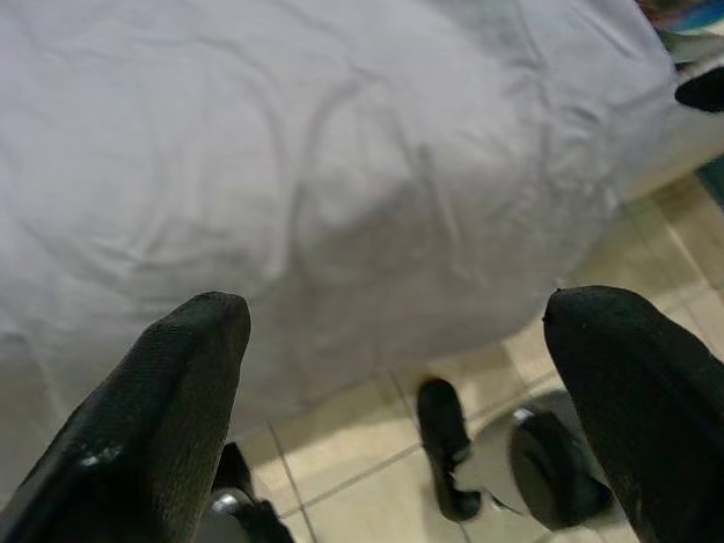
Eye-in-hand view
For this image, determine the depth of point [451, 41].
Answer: 10.5 in.
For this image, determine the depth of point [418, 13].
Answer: 10.5 in.
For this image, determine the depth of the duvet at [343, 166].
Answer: 9.4 in.
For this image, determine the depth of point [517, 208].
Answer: 11.1 in.
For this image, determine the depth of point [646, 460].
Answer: 2.7 in.
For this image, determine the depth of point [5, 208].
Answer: 7.6 in.
